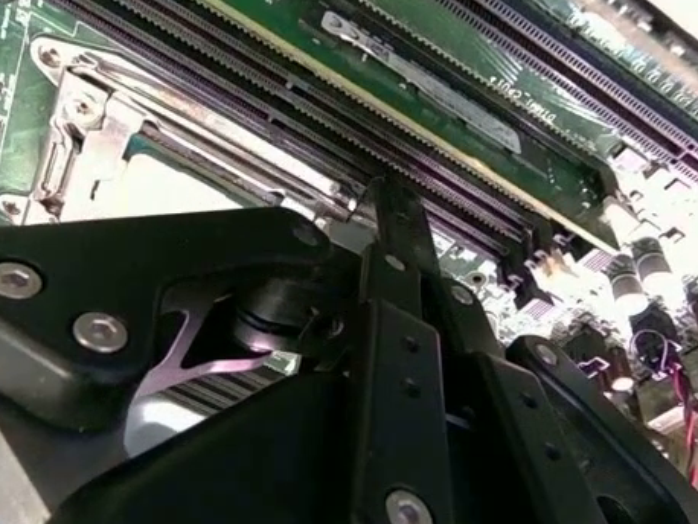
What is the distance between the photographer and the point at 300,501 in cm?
6.9

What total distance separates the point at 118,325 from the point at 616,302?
0.135 metres

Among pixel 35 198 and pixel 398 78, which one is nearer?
pixel 398 78

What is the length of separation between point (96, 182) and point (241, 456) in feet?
0.382

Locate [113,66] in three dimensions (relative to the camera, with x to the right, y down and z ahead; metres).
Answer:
(-0.057, -0.047, 0.145)

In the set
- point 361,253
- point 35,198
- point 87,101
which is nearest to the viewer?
point 361,253

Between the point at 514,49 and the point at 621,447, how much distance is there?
7.8cm

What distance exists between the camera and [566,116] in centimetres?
14.0

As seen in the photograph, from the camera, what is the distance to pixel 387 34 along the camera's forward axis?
0.127 m

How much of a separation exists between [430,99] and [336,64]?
2.1cm

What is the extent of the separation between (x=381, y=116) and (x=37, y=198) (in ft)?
0.334

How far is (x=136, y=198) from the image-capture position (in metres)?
0.164

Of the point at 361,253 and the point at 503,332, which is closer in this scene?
the point at 361,253

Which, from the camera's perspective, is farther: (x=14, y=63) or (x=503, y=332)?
(x=503, y=332)

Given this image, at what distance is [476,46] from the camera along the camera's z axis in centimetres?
13.2

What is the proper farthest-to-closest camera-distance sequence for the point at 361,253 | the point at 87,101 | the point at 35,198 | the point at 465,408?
the point at 35,198 > the point at 87,101 > the point at 361,253 > the point at 465,408

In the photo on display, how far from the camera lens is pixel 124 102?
148 mm

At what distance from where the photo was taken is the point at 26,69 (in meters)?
0.151

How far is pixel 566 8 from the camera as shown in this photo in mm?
123

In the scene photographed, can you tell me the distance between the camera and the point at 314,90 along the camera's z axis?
0.141 meters

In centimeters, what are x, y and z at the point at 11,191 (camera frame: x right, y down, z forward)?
(-10.1, -2.1, 17.9)

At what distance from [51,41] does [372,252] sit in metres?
0.095

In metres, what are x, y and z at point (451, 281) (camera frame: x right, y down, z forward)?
(0.022, 0.004, 0.131)
